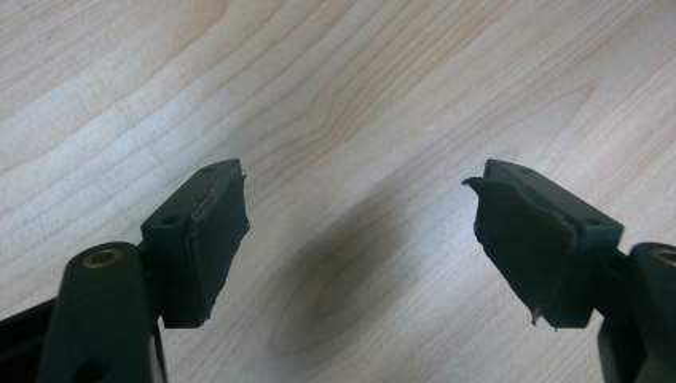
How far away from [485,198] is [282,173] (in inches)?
2.90

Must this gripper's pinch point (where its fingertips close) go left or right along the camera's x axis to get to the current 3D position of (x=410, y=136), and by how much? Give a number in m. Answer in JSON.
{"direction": "right", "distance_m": 0.025}

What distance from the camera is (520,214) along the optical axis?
8.5 cm

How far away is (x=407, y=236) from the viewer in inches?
5.38

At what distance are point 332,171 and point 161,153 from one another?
6.6 cm

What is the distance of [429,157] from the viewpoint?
141mm

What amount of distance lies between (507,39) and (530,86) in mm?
23

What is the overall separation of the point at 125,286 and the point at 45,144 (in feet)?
0.341

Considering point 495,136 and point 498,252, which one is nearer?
point 498,252

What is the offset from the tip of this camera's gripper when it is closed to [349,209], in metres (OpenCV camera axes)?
(0.000, 0.012, 0.028)

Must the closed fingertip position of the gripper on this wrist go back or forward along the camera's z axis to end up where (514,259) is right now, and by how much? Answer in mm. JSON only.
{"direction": "back", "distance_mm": 19}

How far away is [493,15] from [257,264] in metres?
0.146

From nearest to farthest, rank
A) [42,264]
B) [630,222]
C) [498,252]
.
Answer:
[498,252] < [42,264] < [630,222]

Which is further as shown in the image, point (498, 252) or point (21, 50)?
point (21, 50)

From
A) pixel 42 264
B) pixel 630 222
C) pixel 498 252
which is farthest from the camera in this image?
pixel 630 222

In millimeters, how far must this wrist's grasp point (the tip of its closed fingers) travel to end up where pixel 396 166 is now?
37

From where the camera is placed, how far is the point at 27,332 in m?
0.062

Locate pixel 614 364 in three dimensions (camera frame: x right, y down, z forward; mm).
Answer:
(51, 32, 64)

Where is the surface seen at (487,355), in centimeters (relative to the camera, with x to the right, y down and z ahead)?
(5.8, 6.4, 13.4)

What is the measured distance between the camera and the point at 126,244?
0.240 ft

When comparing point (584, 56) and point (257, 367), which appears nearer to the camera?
point (257, 367)

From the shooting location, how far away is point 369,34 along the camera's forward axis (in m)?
0.146

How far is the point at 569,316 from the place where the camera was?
7.6 cm

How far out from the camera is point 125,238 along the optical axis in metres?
0.127

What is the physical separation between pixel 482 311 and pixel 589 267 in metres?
0.072

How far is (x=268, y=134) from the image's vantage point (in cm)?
13.6

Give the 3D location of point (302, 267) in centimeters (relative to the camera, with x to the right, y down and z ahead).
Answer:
(-1.4, 2.9, 13.2)
